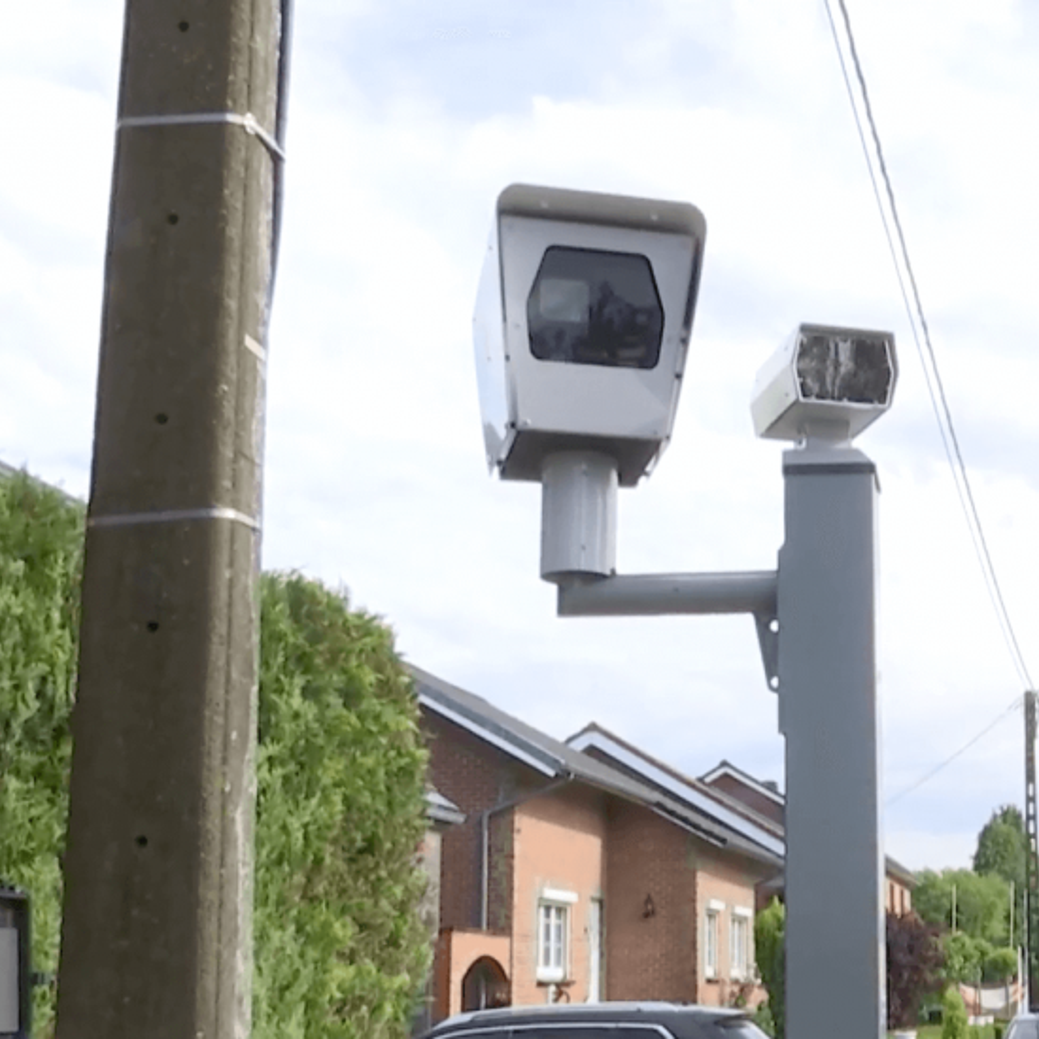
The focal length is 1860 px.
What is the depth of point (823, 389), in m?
3.746
